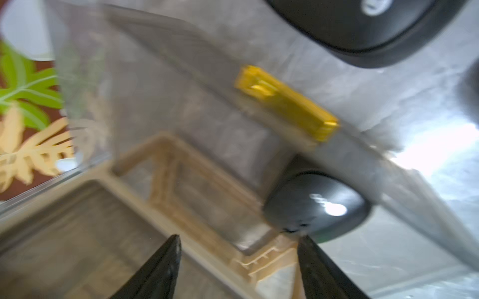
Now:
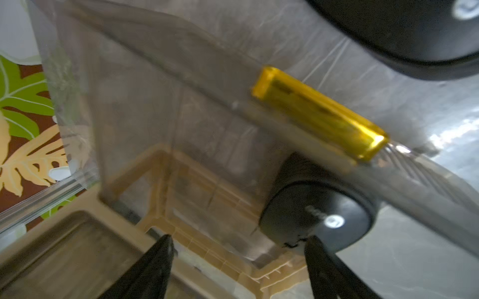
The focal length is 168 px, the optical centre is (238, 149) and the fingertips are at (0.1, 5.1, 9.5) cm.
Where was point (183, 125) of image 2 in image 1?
[183, 116]
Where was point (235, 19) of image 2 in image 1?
[215, 18]
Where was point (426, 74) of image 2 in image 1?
[364, 62]
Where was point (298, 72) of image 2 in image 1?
[269, 64]
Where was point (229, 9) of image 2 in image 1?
[210, 9]
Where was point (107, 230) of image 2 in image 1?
[116, 199]
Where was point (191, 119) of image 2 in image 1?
[190, 110]
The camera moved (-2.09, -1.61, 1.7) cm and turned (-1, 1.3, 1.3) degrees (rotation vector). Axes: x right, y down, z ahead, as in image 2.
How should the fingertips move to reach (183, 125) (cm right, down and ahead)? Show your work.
In image 1: (183, 116)
Lens distortion: small, but non-square pixels can throw off triangulation
Depth ~ 18.2 cm
Right of the camera ~ -5.9 cm
Down from the camera ~ -2.3 cm
From the fingertips = (right, down, depth) - fingertips = (-5.9, -2.3, 18.2) - (0.1, 5.1, 9.5) = (-6.0, -7.4, 8.7) cm
Is that point where the fingertips would close? no
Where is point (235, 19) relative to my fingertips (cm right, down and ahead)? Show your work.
In image 1: (215, 18)
Lens distortion: small
Without the rotation = (215, 18) rotated by (1, -1.3, -1.3) degrees = (208, 13)
Parallax in x = 208 - 235 = -27 px
Pixels from centre = 208 - 238 = -30 px
Depth = (focal length * move right - pixels from centre * move ahead) / parallax = (168 * (-2.09) - (-30) * 1.7) / (-27) = (-351.12 - (-51)) / (-27) = -300.12 / (-27) = 11.1 cm
Right of the camera ~ -0.2 cm
Down from the camera ~ -8.0 cm
From the fingertips = (right, down, depth) - fingertips = (-0.2, -8.0, 11.1) - (0.1, 5.1, 9.5) = (-0.3, -13.1, 1.6) cm
Is that point where the fingertips would close? no
